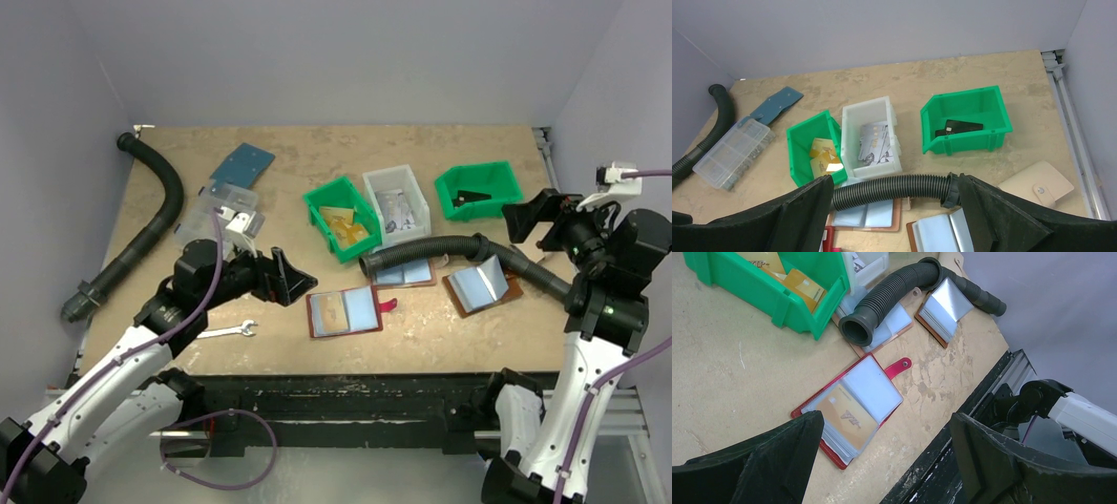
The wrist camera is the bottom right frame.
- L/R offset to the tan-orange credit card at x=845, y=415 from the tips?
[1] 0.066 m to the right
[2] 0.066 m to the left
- [2] 0.066 m to the left
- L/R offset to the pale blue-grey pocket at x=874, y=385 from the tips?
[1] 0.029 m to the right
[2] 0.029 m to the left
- [2] 0.029 m to the left
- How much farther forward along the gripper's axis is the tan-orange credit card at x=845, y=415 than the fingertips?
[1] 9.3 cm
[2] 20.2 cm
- [1] 9.3 cm
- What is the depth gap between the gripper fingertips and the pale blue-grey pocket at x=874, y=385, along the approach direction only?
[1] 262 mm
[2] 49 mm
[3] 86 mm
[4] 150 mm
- [4] 150 mm
